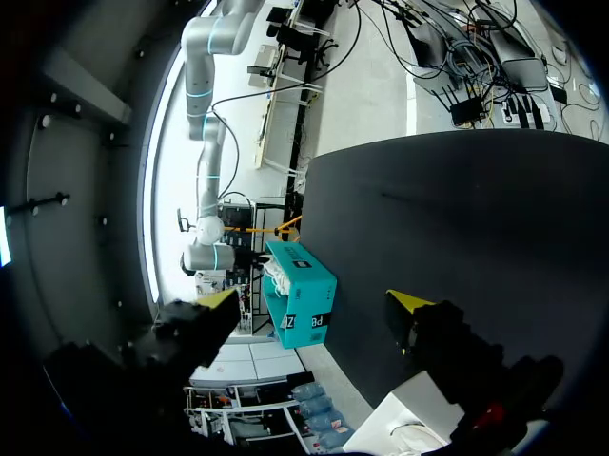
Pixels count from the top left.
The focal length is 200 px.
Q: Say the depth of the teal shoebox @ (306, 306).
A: 0.6 metres.
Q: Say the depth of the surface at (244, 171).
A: 3.0 metres.
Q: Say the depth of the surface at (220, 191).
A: 3.0 metres.
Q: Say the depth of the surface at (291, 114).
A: 3.2 metres.
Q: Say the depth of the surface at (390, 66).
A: 1.3 metres.
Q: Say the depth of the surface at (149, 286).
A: 2.5 metres.
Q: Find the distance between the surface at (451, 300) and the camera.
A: 0.3 metres.
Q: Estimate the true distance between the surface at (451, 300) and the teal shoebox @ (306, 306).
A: 0.4 metres.
